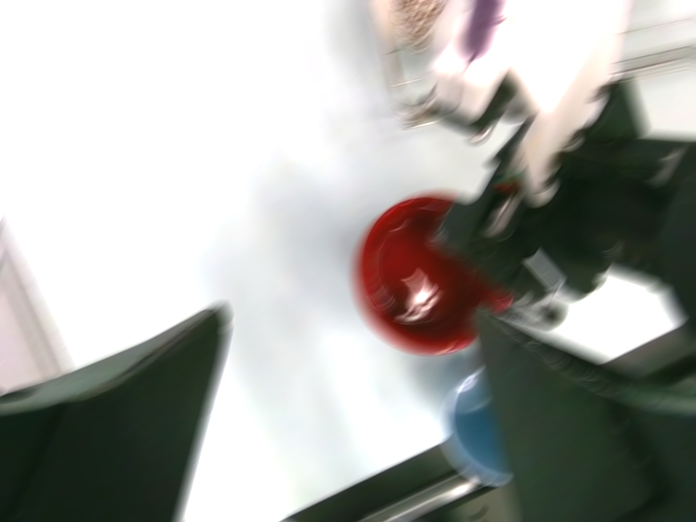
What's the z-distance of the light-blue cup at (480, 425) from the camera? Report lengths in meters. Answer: 0.322 metres.
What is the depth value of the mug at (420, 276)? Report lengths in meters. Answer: 0.352 metres.
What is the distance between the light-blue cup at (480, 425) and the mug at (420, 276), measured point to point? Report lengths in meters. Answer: 0.125 metres.
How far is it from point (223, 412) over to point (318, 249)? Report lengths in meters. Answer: 0.174 metres.
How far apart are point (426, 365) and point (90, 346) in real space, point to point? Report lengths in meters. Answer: 0.318 metres.
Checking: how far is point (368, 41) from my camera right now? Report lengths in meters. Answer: 0.394 metres.
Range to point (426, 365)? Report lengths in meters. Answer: 0.381 metres.
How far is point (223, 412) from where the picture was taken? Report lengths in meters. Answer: 0.388 metres.
